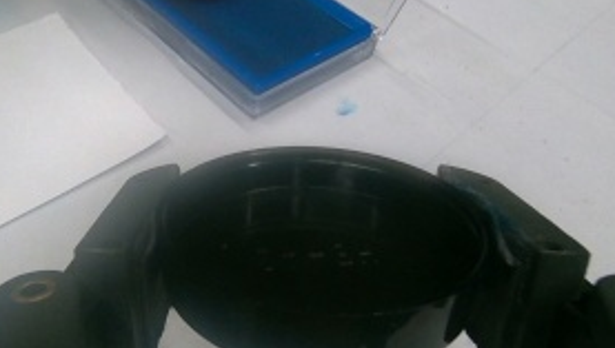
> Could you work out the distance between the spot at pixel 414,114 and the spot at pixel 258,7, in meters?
Roughly 0.097 m.
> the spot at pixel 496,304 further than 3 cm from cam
Yep
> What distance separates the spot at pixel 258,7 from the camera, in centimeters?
Depth: 25.2 cm.
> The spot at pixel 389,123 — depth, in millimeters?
I'd say 235 mm.
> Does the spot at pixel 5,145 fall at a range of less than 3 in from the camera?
Nope
